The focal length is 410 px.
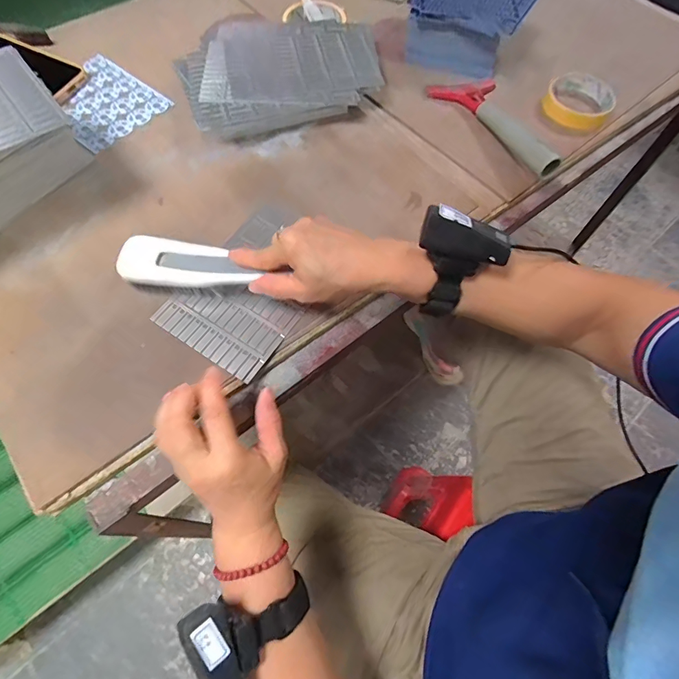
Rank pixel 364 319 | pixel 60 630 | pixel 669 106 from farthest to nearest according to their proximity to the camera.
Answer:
pixel 60 630 > pixel 669 106 > pixel 364 319

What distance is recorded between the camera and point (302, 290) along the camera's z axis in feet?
1.171

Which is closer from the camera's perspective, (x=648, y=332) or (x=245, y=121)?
(x=648, y=332)

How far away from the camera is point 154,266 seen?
1.282 ft

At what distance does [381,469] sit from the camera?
1.085 meters

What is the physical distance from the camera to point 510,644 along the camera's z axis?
0.254 m

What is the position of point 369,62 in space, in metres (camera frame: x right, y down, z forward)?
(0.039, -0.362, 0.532)

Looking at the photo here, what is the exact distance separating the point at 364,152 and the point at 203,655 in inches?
20.46

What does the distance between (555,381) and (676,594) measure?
0.403 meters

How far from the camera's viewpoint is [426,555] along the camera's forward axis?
1.594 feet

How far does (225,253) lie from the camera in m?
0.394

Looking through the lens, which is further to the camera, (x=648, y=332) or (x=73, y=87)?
(x=73, y=87)

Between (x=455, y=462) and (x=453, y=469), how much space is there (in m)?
0.020

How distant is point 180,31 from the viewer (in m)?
0.661

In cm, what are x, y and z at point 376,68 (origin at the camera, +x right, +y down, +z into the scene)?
(4.9, -35.5, 53.2)

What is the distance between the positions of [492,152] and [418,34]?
0.212 metres

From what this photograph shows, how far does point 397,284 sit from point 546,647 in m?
0.256

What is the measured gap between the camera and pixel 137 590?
955 millimetres

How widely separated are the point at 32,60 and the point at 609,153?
0.782 m

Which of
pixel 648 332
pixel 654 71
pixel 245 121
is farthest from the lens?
pixel 654 71

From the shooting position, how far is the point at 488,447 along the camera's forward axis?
516mm

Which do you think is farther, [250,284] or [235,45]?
[235,45]

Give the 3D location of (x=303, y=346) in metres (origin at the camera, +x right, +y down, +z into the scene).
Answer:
(-0.036, 0.007, 0.406)
